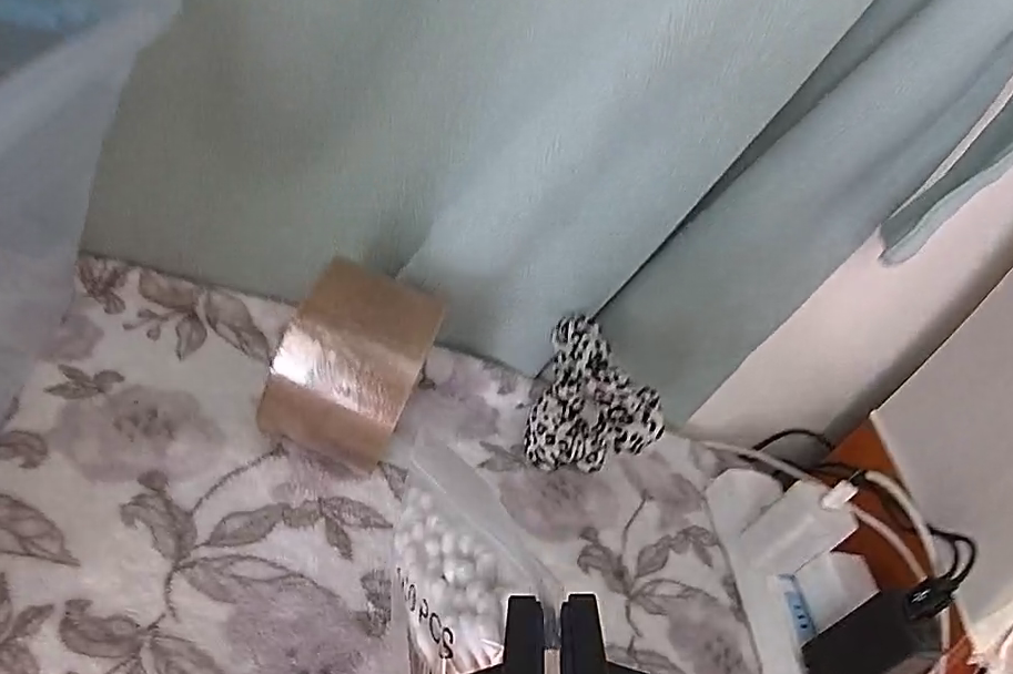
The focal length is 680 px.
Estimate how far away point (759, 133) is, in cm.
27.4
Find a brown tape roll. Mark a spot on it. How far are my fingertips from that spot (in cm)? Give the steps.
Where the fingertips would meet: at (533, 607), depth ≈ 13.1 cm
Brown tape roll: at (355, 345), depth ≈ 25.6 cm
Ahead = object depth − fingertip depth = 25.6 − 13.1 = 12.5 cm
Right of the fingertips ≈ -6.9 cm
Down from the fingertips ≈ -6.8 cm
Straight-line distance = √(ahead² + right² + down²) = √(12.5² + (-6.9)² + (-6.8)²) = 15.8 cm
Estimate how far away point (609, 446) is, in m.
0.362
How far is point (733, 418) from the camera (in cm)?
46.6
